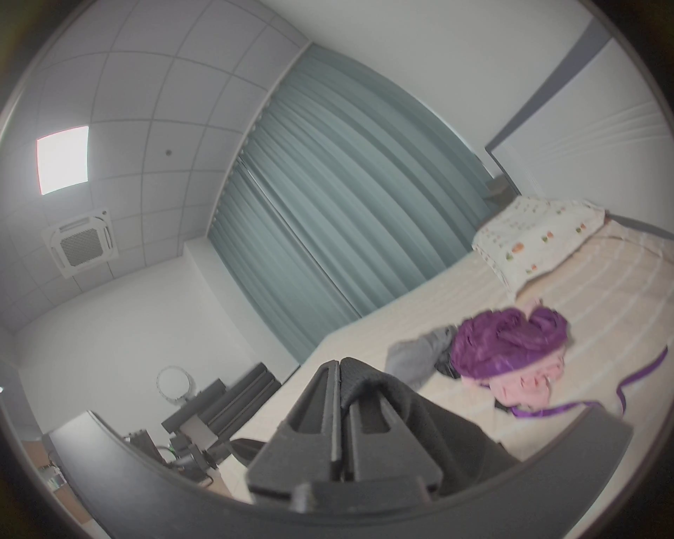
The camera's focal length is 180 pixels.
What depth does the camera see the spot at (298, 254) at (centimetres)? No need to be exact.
approximately 201 cm
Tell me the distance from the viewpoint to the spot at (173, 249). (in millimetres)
approximately 2420 mm
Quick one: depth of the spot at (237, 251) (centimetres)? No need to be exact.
approximately 254 cm
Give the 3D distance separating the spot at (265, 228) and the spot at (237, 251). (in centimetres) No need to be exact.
approximately 78 cm
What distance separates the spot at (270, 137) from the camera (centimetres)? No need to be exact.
approximately 169 cm
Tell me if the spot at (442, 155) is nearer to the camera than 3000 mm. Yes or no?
yes
